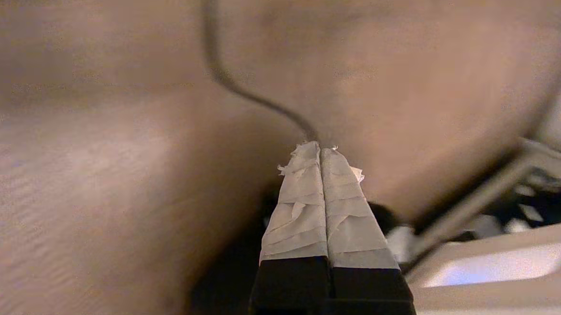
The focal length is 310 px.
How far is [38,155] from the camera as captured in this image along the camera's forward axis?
375mm

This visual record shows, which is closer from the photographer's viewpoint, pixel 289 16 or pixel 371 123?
pixel 289 16

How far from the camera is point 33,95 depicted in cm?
34.8

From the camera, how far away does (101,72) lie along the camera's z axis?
1.247 feet

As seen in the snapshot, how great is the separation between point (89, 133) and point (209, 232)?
29.4 cm

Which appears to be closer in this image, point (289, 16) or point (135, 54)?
point (135, 54)

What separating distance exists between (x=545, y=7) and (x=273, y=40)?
51.92 inches

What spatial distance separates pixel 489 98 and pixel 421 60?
1.805 feet

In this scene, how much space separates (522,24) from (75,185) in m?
1.483

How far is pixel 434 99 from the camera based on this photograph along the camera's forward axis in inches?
38.50

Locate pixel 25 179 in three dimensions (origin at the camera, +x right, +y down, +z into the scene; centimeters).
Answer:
(-30.7, 2.6, 37.6)

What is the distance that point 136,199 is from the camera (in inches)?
18.92

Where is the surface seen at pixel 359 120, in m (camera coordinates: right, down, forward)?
(0.196, -0.092, 0.770)

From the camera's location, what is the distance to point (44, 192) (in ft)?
1.298

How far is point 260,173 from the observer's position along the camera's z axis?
24.79 inches

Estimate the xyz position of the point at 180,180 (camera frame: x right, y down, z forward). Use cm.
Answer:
(-16.6, 3.9, 51.8)

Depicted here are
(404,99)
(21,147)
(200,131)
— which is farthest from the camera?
(404,99)

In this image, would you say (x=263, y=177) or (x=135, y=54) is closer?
(x=135, y=54)

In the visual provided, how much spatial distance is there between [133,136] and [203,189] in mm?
161

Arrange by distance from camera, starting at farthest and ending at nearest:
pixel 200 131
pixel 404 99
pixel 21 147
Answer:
pixel 404 99, pixel 200 131, pixel 21 147

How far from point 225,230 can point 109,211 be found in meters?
0.236

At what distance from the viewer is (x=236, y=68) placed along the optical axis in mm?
494

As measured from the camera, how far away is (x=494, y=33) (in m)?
1.038
